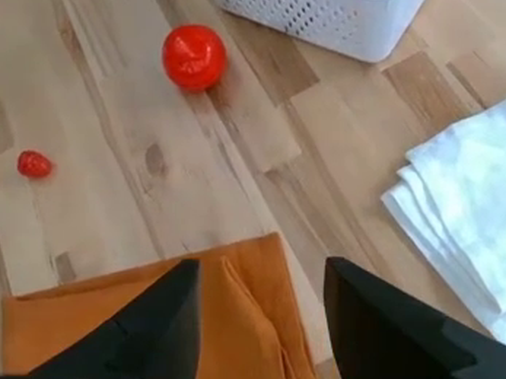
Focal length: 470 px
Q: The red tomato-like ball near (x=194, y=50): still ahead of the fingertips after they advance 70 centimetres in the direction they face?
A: No
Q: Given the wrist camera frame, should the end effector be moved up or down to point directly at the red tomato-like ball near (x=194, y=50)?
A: Up
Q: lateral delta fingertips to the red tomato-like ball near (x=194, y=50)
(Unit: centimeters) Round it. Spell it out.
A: Left: four centimetres
